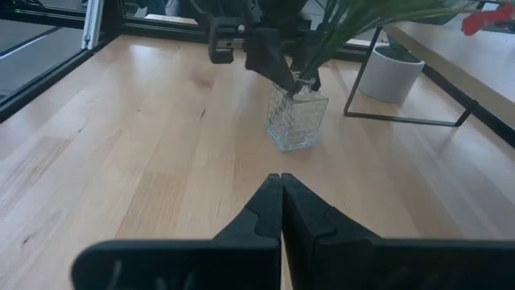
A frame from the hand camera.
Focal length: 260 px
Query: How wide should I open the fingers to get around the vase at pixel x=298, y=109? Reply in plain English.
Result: I'd say 67 millimeters.
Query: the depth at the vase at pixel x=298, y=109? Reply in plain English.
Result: Its depth is about 299 millimeters.
